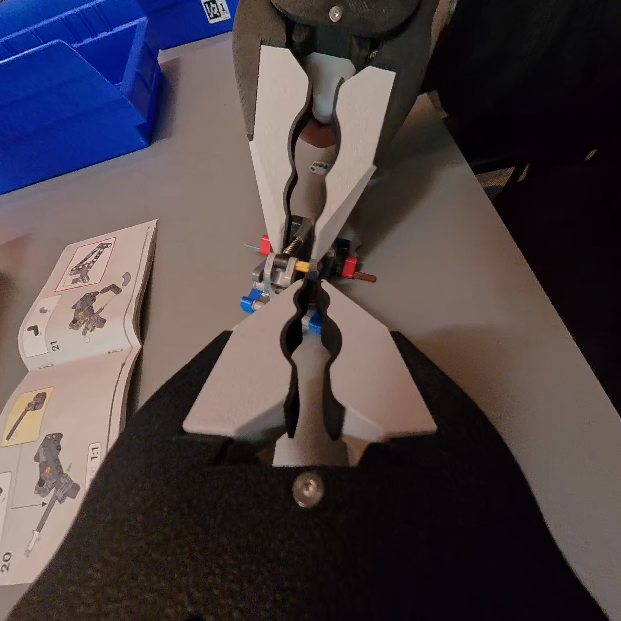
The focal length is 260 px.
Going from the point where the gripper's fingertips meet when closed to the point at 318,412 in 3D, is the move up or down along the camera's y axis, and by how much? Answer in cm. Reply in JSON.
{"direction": "down", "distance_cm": 7.7}

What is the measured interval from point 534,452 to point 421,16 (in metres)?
0.216

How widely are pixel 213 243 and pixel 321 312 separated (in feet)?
0.516

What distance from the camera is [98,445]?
0.170 metres

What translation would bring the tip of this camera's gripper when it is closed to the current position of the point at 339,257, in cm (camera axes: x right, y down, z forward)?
(2.1, -2.3, 3.1)

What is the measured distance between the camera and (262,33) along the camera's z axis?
12.3cm

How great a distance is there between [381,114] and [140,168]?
0.981 feet

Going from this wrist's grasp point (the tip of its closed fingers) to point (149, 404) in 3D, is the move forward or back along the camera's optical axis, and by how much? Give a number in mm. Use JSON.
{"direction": "back", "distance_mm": 83}

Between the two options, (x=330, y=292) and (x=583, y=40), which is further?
(x=583, y=40)

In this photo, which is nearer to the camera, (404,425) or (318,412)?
(404,425)

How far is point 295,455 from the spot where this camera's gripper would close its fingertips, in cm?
10.0

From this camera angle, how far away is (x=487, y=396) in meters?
0.146

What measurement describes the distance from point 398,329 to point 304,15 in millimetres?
166

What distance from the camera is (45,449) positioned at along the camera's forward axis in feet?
0.579

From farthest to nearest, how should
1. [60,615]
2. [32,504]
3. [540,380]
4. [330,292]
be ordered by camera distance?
[32,504] → [540,380] → [330,292] → [60,615]

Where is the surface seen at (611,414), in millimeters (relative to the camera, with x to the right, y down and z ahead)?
(153, 53, 132)

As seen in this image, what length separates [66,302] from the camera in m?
0.224

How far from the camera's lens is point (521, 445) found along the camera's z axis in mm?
134

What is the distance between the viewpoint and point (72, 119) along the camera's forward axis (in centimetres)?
27.8

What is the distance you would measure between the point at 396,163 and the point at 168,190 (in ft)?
0.762

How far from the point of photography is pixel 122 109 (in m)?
0.276

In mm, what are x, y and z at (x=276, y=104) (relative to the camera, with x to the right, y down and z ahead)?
(-17, -102, 129)

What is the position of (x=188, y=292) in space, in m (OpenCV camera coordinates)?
(-0.102, -0.015, 0.217)

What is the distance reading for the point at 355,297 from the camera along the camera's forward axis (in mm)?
187

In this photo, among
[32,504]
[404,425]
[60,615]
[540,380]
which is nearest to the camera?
[60,615]

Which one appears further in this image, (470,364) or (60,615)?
(470,364)

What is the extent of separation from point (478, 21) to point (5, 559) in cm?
45.6
